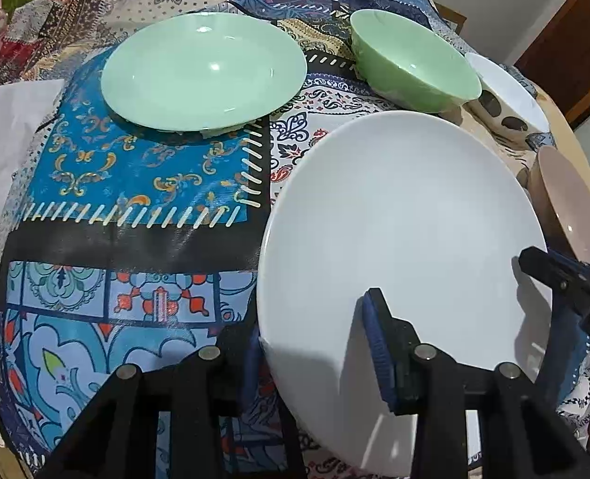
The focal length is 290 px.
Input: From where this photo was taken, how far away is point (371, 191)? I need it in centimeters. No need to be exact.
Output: Roughly 14 centimeters.
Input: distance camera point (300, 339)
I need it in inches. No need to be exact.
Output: The camera is 4 inches from point (300, 339).
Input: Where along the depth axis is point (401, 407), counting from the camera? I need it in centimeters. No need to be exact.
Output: The camera is 7 centimeters from point (401, 407).
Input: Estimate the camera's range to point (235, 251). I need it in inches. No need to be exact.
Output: Roughly 6 inches from the viewpoint.
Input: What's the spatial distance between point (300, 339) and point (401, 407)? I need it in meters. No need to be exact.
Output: Somewhere around 0.05 meters.
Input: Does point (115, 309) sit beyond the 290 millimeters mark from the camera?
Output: no
